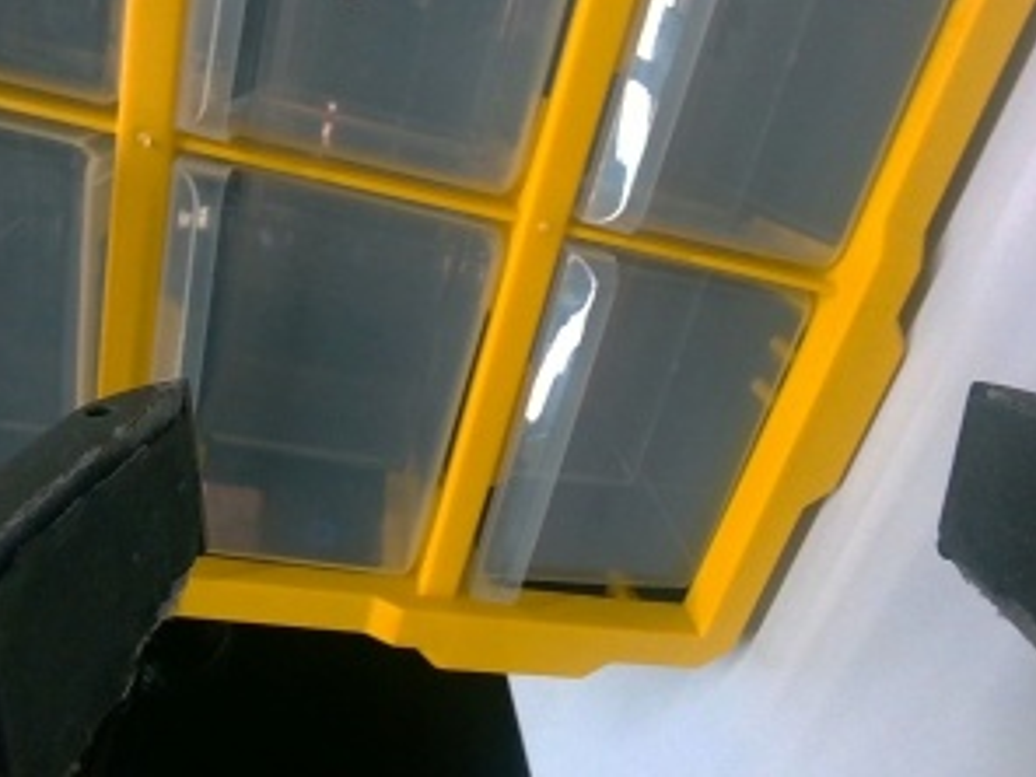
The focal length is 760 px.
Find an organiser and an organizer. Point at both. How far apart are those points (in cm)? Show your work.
Organiser: pixel (327, 278), depth ≈ 19.6 cm
Organizer: pixel (523, 180), depth ≈ 19.2 cm
Offset in the image plane ≈ 5.6 cm
Depth offset = 19.6 - 19.2 = 0.4 cm
Total distance = √(offset in the image plane² + depth offset²) = √(5.6² + 0.4²) = 5.6 cm
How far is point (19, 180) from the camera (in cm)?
16.8
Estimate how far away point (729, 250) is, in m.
0.210
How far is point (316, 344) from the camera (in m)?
0.204
